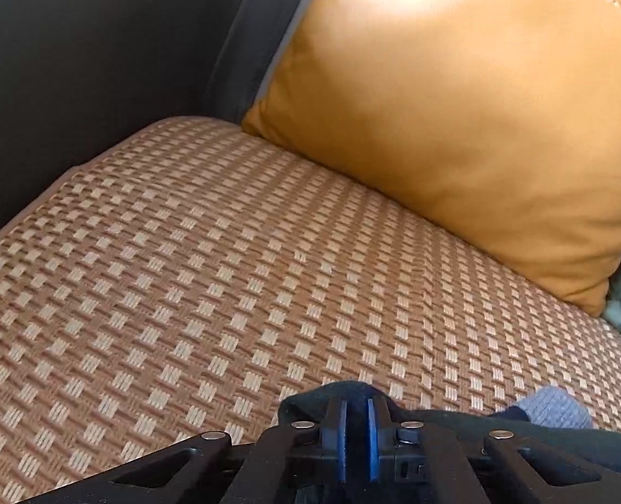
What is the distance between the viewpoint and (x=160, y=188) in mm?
285

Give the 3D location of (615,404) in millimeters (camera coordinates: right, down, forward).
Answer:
(252, 119, 254)

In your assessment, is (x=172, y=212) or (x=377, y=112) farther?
(x=377, y=112)

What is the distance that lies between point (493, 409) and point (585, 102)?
259 millimetres

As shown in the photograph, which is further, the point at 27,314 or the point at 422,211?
the point at 422,211

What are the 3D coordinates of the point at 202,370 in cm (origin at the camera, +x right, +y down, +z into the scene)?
(-5.3, 5.5, 18.8)

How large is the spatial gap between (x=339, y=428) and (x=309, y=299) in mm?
141

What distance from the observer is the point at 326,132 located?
0.372m

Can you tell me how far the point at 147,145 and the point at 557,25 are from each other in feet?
1.167

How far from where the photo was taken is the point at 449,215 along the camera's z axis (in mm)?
362

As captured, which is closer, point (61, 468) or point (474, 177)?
point (61, 468)

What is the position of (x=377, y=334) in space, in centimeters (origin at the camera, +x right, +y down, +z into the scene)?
(3.9, 4.8, 23.5)

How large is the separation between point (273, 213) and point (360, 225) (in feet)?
0.233

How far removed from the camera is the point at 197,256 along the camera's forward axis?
0.243 meters

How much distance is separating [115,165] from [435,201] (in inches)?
10.87

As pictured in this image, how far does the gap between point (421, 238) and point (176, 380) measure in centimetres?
23.6

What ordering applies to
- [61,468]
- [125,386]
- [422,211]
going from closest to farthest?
[61,468], [125,386], [422,211]

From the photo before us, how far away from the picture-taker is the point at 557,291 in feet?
1.147

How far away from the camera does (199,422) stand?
16.7cm

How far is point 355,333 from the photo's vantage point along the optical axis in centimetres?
23.1

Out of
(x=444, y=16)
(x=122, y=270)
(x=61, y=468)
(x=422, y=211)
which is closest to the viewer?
(x=61, y=468)

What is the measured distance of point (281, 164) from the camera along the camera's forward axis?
1.178 feet

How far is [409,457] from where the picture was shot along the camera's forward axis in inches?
3.46
